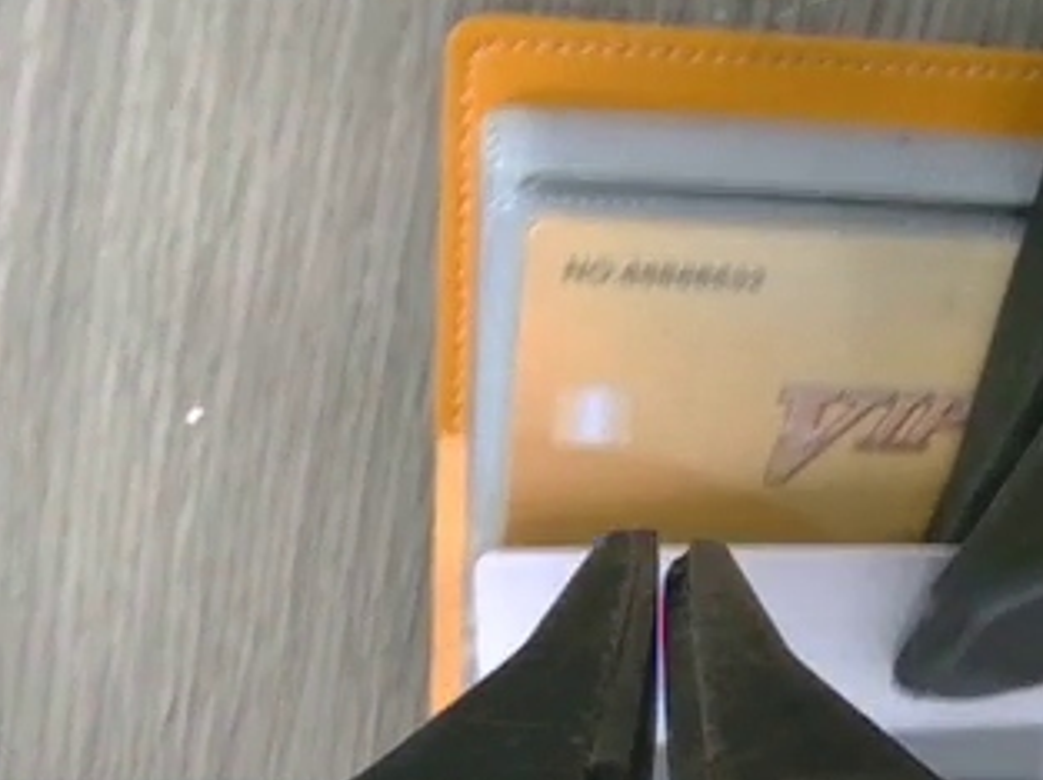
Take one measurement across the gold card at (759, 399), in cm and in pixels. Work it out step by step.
Real span ≈ 4.3 cm
Edge pixels: (759, 225), (759, 541)
Span in the image = 541 - 225 = 316 px
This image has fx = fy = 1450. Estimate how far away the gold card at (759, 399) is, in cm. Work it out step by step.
Depth = focal length · real span / span in the image = 1450 · 4.3 / 316 = 19.7 cm
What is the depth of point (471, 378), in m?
0.19
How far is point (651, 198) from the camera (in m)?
0.18
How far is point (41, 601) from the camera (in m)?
0.20
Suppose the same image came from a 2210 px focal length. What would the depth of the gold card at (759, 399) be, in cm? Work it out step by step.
Depth = focal length · real span / span in the image = 2210 · 4.3 / 316 = 30.1 cm
